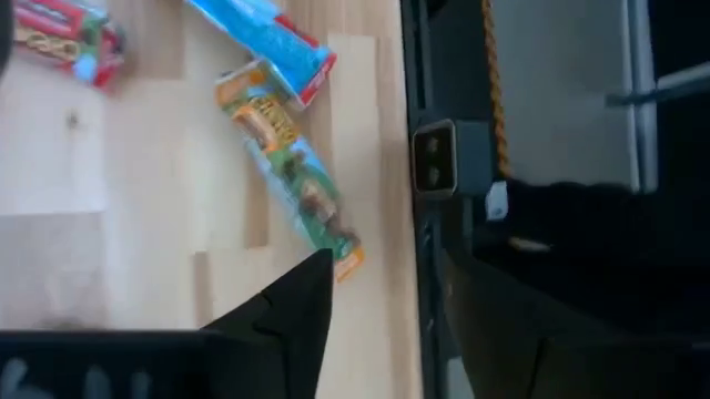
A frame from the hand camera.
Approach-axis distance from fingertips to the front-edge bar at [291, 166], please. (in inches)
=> roughly 4.0 in
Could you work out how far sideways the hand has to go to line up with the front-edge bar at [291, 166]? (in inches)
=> 1.9 in left
